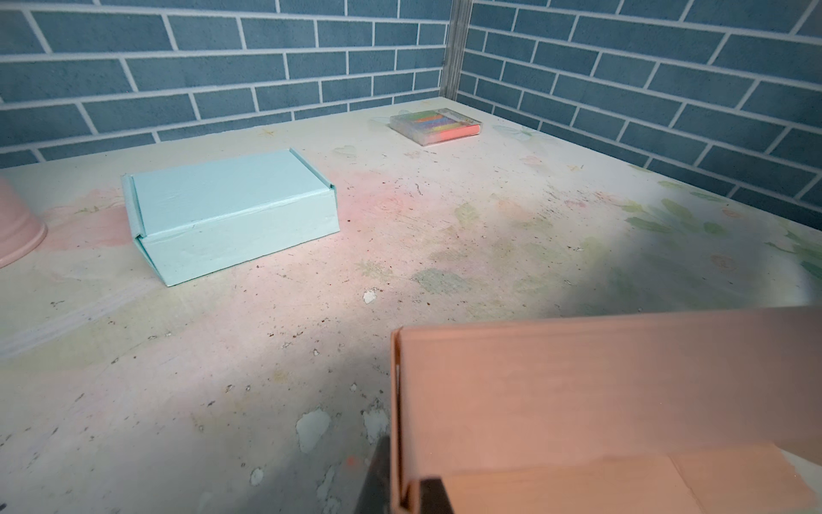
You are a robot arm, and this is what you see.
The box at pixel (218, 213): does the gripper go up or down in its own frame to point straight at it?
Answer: Up
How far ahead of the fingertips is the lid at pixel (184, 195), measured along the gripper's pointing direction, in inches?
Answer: 7.3in
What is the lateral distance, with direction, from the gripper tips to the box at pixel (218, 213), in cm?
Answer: Left by 14.0cm
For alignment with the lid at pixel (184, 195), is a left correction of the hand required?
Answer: Yes
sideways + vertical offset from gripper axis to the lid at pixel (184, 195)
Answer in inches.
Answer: Left by 7.0in, then up by 1.6in
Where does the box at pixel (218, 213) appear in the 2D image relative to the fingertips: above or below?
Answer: Above
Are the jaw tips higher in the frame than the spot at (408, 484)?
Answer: Yes
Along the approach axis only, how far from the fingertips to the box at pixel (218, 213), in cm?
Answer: 16.6cm
